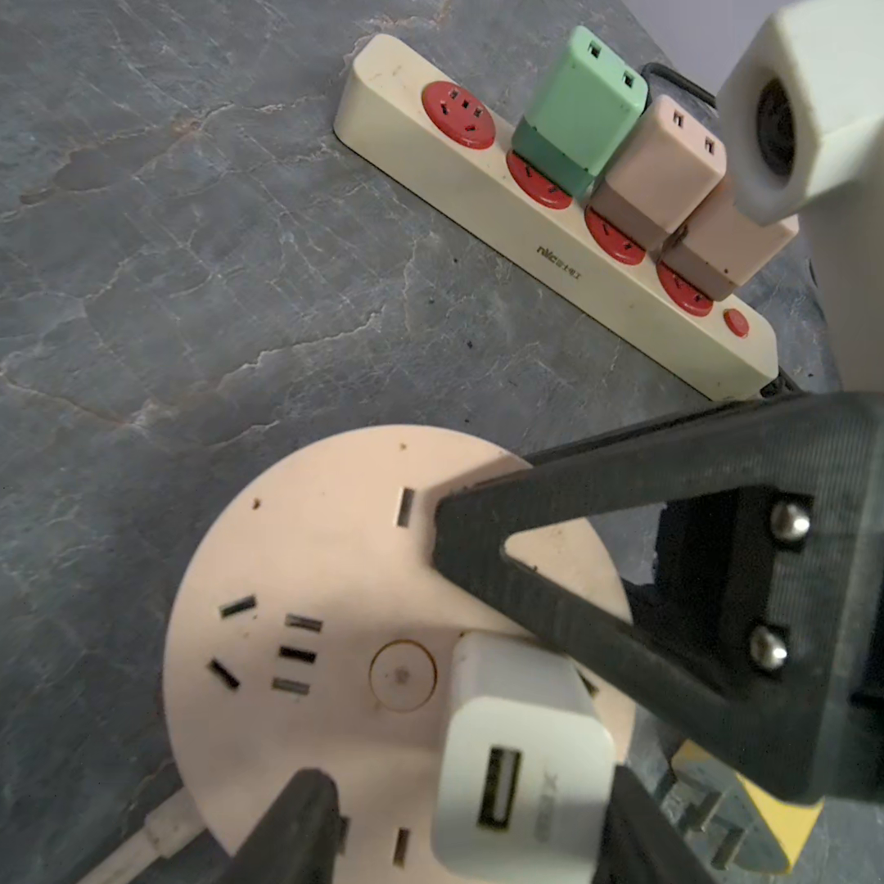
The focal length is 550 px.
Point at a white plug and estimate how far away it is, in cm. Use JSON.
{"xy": [529, 741], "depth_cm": 7.8}
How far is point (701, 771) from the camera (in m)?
0.189
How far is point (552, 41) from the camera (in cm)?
39.6
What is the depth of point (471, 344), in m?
0.238
